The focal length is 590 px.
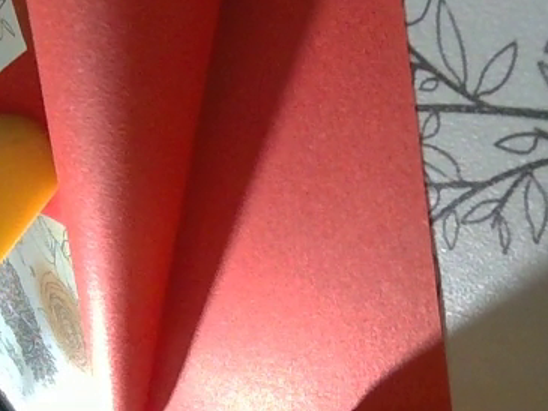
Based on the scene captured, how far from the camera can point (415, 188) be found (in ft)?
0.21

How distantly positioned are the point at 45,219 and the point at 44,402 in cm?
12.4

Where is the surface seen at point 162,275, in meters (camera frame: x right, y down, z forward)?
(-0.020, 0.013, 0.106)

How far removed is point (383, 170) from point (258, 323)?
1.54 inches

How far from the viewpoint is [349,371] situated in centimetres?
8.1

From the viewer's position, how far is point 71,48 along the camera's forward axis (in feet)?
0.25

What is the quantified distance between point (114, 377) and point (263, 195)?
6.5 centimetres

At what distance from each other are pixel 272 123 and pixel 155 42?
0.02m

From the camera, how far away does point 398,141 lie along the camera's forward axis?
0.06m

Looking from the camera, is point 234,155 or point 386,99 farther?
point 234,155

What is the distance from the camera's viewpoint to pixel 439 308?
0.07 m

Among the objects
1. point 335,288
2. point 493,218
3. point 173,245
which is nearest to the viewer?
point 493,218

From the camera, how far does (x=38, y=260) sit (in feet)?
0.61

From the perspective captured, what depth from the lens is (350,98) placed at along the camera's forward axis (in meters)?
0.07

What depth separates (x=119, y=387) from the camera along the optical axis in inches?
4.99

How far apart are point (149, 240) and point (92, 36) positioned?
0.116 feet

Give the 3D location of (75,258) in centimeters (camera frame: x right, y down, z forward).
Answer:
(-3.4, 0.9, 10.5)

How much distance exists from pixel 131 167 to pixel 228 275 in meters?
0.02

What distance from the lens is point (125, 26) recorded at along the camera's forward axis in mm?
71

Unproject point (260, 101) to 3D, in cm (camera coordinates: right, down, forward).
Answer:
(-0.2, -1.3, 7.6)

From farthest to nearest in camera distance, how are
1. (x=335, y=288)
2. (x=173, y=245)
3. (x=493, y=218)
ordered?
(x=173, y=245), (x=335, y=288), (x=493, y=218)

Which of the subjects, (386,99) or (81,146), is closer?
(386,99)

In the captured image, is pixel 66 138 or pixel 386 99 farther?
pixel 66 138
